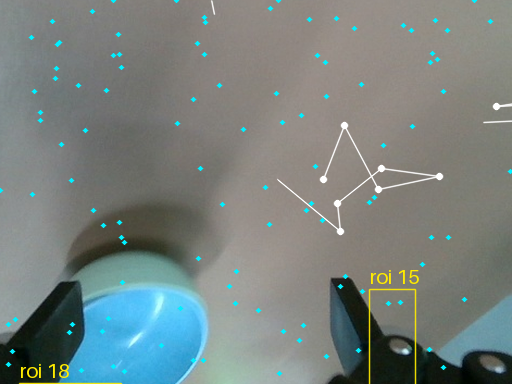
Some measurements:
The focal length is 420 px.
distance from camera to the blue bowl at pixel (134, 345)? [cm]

approximately 40.3cm

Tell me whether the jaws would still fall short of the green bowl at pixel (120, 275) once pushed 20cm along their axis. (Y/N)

N

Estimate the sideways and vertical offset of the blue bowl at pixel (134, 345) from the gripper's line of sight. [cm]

left by 8.6cm / down by 17.4cm

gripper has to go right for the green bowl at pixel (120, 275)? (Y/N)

N

